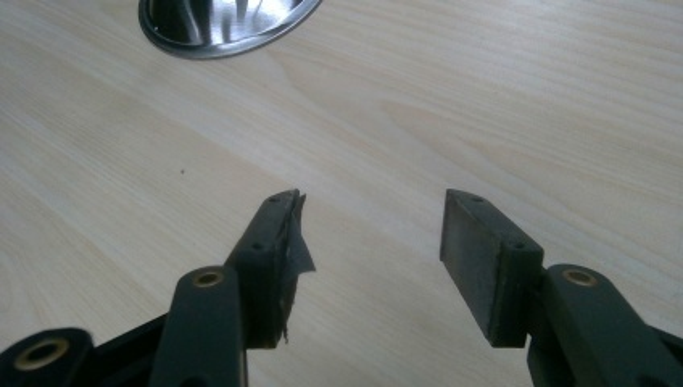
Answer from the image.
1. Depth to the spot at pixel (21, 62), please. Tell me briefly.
About 26.0 cm.
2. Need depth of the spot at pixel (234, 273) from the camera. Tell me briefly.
Around 6.9 cm.
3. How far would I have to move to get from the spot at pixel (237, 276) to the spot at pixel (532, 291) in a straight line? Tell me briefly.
Straight line: 6.0 cm.
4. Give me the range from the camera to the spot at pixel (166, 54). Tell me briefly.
Roughly 24.0 cm from the viewpoint.
